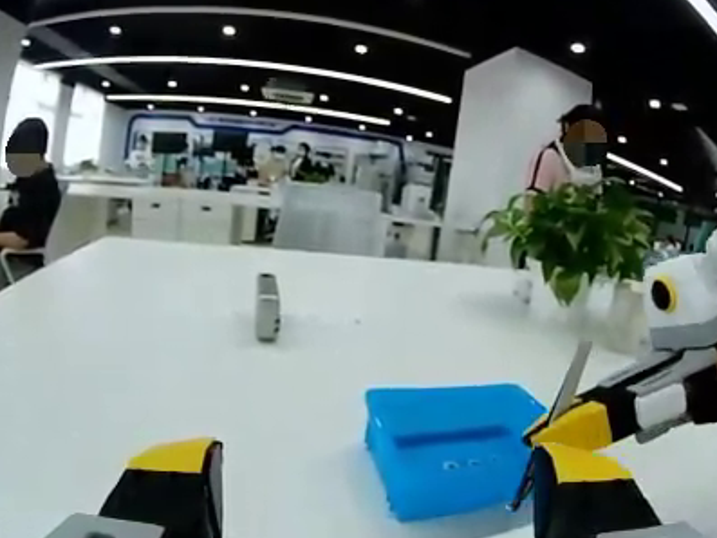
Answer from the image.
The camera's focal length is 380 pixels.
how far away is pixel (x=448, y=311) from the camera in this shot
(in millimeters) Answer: 763 millimeters
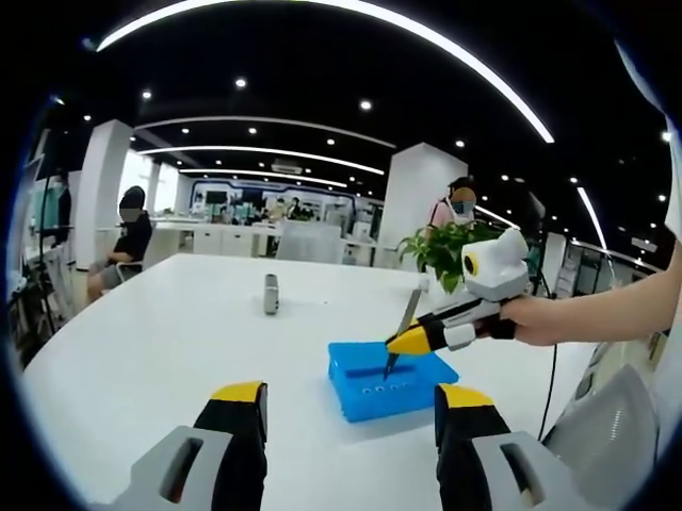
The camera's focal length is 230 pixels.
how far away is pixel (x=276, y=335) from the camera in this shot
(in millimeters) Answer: 413 millimeters
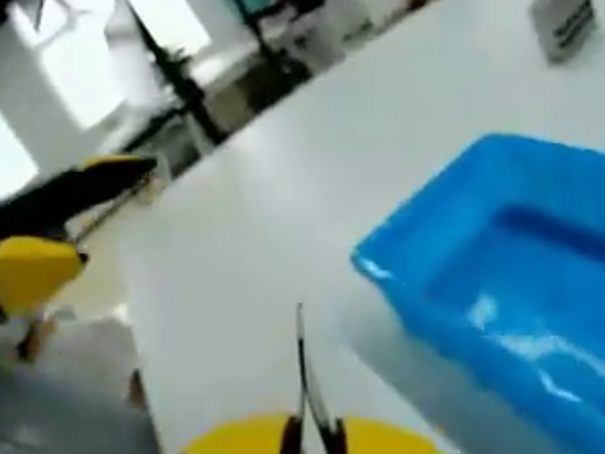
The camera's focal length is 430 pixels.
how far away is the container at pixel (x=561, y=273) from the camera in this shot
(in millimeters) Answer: 202 millimeters
